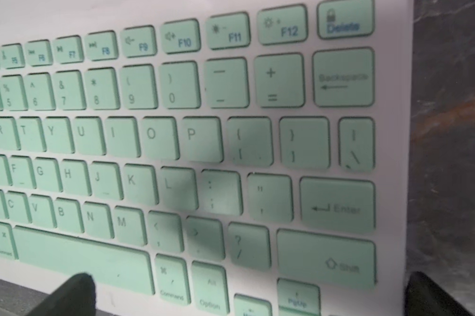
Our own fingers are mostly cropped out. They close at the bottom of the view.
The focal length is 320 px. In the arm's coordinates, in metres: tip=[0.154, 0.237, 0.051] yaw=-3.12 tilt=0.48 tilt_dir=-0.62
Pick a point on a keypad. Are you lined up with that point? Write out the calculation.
Keypad: at (146, 136)
Spot straight below the gripper: (268, 269)
Gap right in the image ≈ -0.048 m
Gap up in the image ≈ 0.039 m
Image right, in the arm's axes = (cos(yaw), sin(yaw)) = (cos(-3.12), sin(-3.12)) = (-1.000, -0.022)
Image up, in the arm's axes = (-sin(yaw), cos(yaw)) = (0.022, -1.000)
Move = gap right · image right + gap up · image up = -0.048 · (-1.000, -0.022) + 0.039 · (0.022, -1.000) = (0.049, -0.038) m
Goal = tip + move = (0.154, 0.237) + (0.049, -0.038) = (0.203, 0.199) m
Length of the move = √(0.049² + (-0.038)²) = 0.062 m
Lined up (within 0.02 m)? 0.062 ≥ 0.02, so no
